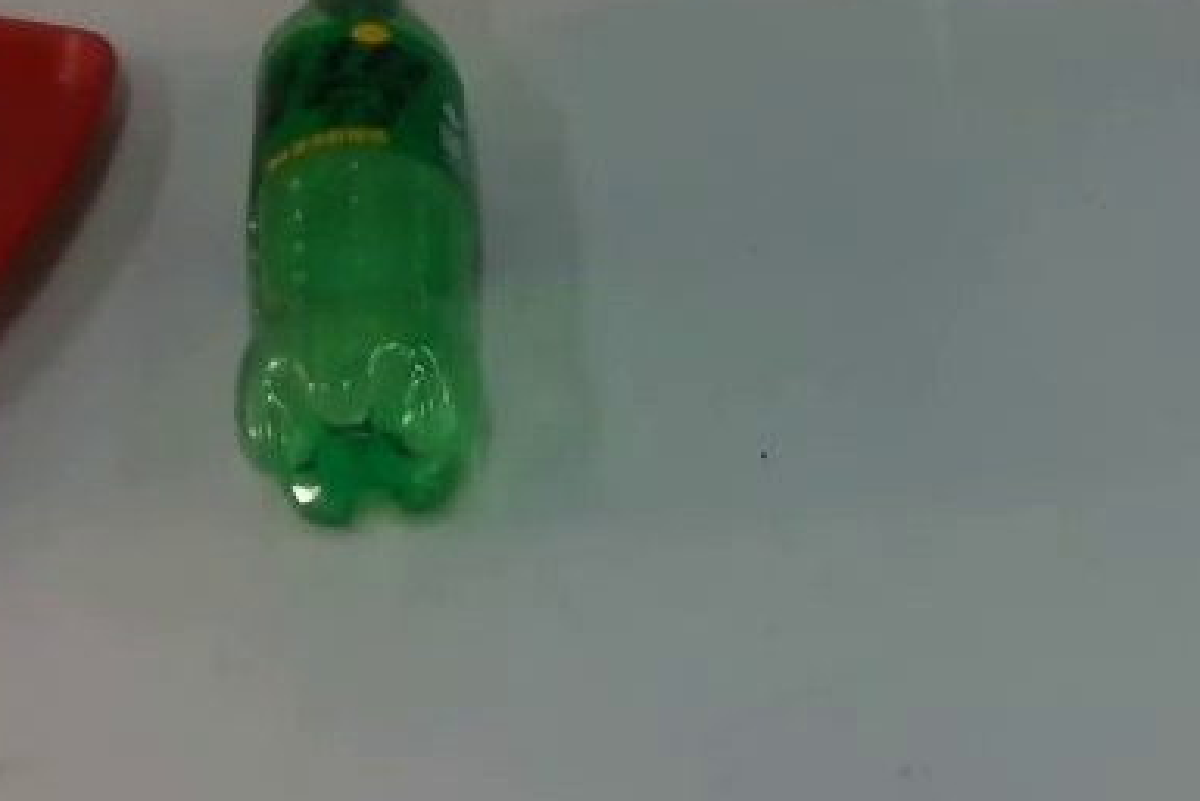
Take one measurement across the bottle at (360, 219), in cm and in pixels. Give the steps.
True size ≈ 6.1 cm
Edge pixels: (250, 219), (475, 219)
Size in pixels = 475 - 250 = 225 px
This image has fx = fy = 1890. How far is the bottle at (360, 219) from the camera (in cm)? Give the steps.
Depth = focal length × true size / size in pixels = 1890 × 6.1 / 225 = 51.2 cm
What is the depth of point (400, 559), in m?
0.508
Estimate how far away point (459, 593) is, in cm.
50.0
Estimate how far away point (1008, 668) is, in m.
0.476
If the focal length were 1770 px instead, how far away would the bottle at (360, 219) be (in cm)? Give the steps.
Depth = focal length × true size / size in pixels = 1770 × 6.1 / 225 = 48.0 cm
